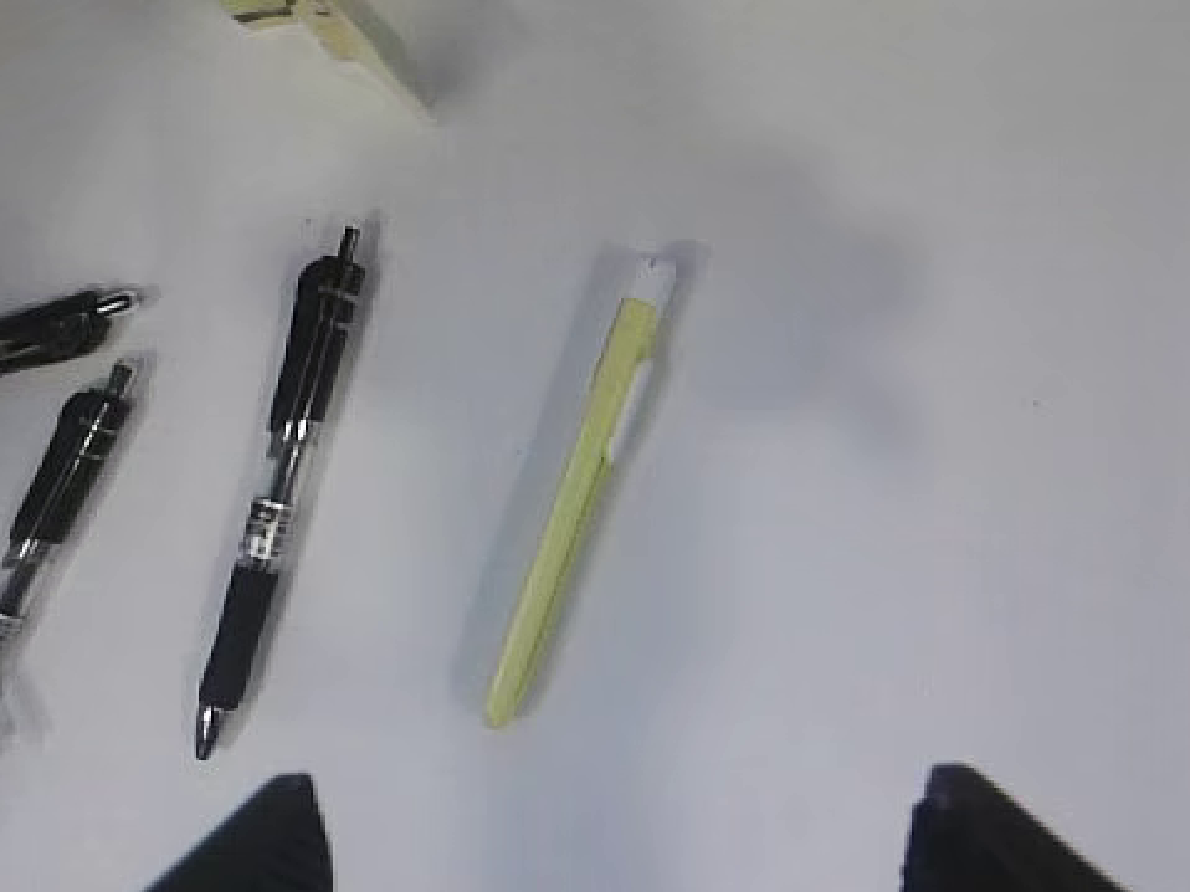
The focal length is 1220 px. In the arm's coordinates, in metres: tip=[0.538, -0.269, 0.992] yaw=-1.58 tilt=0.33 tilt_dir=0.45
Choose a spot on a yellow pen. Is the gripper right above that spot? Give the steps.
Yellow pen: at (580, 510)
Where the gripper would land: (710, 545)
Gap right in the image ≈ -0.033 m
Gap up in the image ≈ 0.011 m
Image right, in the arm's axes = (cos(yaw), sin(yaw)) = (cos(-1.58), sin(-1.58)) = (-0.009, -1.000)
Image up, in the arm's axes = (-sin(yaw), cos(yaw)) = (1.000, -0.009)
Move = gap right · image right + gap up · image up = -0.033 · (-0.009, -1.000) + 0.011 · (1.000, -0.009) = (0.011, 0.033) m
Target = tip + move = (0.538, -0.269) + (0.011, 0.033) = (0.549, -0.236) m
Distance to move = √(0.011² + 0.033²) = 0.035 m
Lined up (within 0.02 m)? 0.035 ≥ 0.02, so no
